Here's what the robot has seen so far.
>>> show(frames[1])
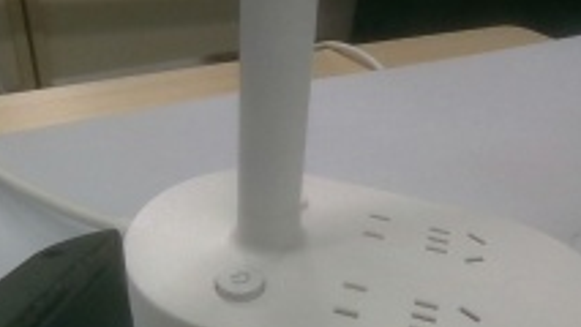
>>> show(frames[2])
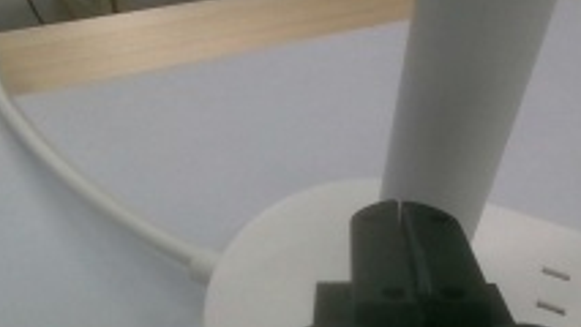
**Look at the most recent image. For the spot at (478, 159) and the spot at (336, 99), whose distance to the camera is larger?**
The spot at (336, 99).

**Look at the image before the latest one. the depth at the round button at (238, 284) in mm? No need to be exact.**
187 mm.

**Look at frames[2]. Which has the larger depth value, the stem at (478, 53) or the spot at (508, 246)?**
The spot at (508, 246).

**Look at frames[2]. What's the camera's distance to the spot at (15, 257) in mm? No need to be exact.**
194 mm.

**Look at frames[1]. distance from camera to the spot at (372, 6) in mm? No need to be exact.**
1525 mm.

